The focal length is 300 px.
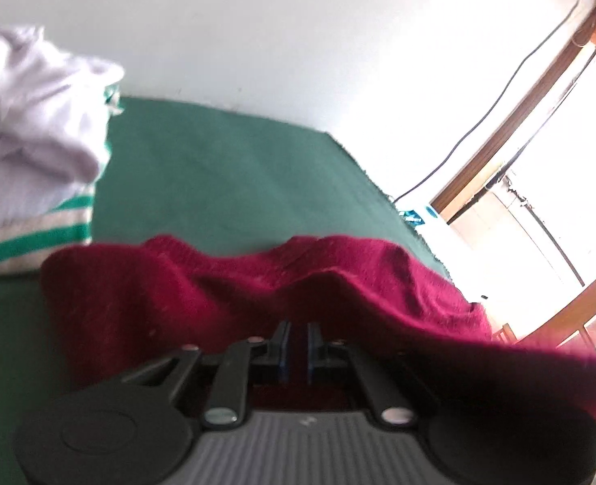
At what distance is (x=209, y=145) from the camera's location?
29.8 centimetres

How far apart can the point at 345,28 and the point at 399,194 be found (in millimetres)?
643

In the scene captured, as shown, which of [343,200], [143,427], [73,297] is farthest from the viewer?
[343,200]

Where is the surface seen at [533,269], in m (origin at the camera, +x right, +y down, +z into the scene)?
(1.617, 0.162, 1.636)

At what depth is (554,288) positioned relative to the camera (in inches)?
60.58

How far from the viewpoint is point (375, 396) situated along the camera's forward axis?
0.07m

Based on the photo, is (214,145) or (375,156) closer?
(214,145)

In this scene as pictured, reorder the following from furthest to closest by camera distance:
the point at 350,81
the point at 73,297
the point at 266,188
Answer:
the point at 350,81
the point at 266,188
the point at 73,297

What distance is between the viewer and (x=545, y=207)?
1474 millimetres

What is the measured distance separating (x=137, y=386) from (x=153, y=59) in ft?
1.13

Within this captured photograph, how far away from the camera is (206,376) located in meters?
0.09

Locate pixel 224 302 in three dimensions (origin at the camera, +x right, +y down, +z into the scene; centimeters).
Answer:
(-3.9, 3.1, 15.5)

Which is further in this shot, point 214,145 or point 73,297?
point 214,145

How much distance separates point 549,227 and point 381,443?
2.18 m

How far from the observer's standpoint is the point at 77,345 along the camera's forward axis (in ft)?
0.34

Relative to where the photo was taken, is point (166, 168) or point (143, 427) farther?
point (166, 168)

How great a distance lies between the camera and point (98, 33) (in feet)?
0.68

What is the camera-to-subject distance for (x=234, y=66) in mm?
344

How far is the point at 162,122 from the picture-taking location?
28.2cm

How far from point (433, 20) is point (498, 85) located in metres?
0.49

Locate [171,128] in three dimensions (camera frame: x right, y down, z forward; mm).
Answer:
(-131, -119, 282)

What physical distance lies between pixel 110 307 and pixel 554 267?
90.71 inches

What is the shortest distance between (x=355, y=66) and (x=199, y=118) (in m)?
0.28
